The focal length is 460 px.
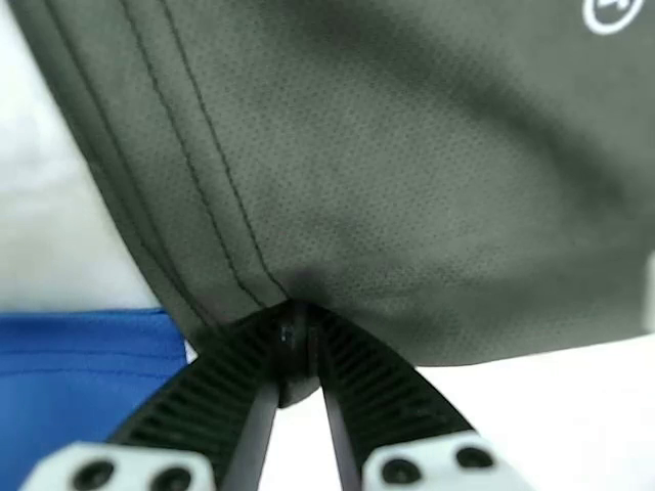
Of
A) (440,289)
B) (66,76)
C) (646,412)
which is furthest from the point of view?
(646,412)

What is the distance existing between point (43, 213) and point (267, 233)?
0.170 feet

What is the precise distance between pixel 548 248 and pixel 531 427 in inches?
2.47

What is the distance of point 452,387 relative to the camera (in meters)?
0.136

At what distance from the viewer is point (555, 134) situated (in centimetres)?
10.0

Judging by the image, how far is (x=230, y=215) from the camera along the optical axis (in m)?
0.104

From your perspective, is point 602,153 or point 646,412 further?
point 646,412

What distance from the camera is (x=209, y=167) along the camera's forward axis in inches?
3.92

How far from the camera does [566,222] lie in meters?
0.115

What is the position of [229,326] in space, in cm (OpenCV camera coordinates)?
(-2.5, 2.1, 11.9)

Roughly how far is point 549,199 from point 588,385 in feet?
0.203

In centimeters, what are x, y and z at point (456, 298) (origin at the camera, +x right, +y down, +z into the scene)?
(3.3, 1.3, 11.7)

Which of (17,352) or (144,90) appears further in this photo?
(17,352)

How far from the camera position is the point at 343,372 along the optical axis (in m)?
0.093

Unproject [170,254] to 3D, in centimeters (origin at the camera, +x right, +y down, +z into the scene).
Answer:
(-3.6, 0.2, 10.6)

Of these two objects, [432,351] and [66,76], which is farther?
[432,351]

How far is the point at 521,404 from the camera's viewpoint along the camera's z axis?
13.9cm

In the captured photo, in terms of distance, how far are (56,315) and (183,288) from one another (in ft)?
0.106

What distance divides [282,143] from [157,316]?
0.055 metres

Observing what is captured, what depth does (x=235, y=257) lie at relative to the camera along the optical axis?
10.7 cm

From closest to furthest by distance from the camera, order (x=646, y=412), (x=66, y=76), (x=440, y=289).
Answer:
(x=66, y=76) → (x=440, y=289) → (x=646, y=412)

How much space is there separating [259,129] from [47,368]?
0.278 feet

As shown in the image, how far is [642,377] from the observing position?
13.6cm
